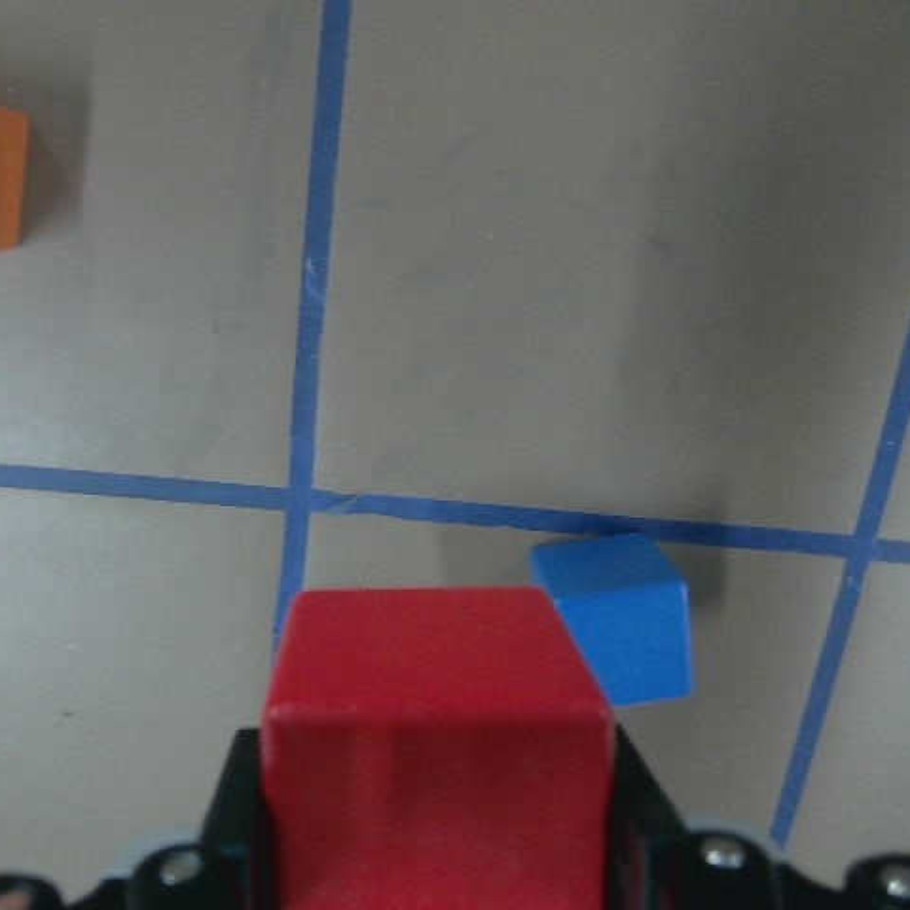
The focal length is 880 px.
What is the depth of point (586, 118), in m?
0.322
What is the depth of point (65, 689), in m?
0.388
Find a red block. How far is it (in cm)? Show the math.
Location: (438, 721)
Edges: (264, 748), (611, 748)
Size in the image = 611 - 264 = 347 px
Physical size ≈ 5.1 cm
Distance from the camera = focal length · physical size / size in the image = 880 · 5.1 / 347 = 12.9 cm
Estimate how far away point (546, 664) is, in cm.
14.1
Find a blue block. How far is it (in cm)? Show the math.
Location: (618, 596)
Edges: (604, 537), (627, 704)
Size in the image = √((627 - 604)² + (704 - 537)²) = 169 px
Physical size ≈ 6.6 cm
Distance from the camera = focal length · physical size / size in the image = 880 · 6.6 / 169 = 34.4 cm
